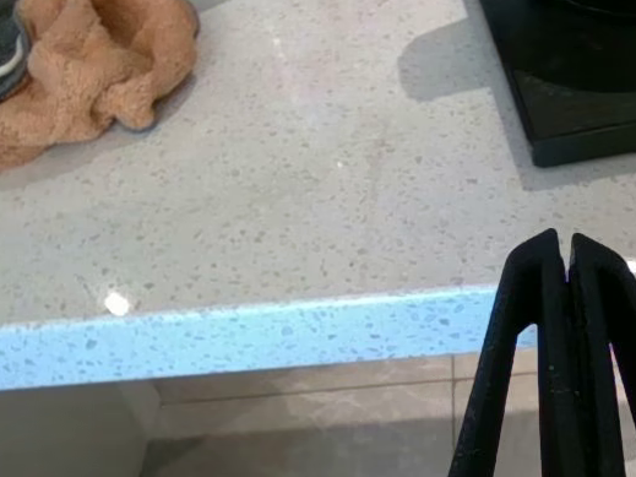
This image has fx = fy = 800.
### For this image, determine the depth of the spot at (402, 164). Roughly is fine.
369 mm

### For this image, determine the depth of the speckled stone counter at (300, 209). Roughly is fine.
363 mm

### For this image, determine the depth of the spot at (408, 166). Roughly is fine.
368 mm

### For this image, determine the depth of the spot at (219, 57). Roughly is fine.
479 mm

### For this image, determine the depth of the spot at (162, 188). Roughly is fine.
396 mm

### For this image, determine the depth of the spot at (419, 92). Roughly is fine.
410 mm

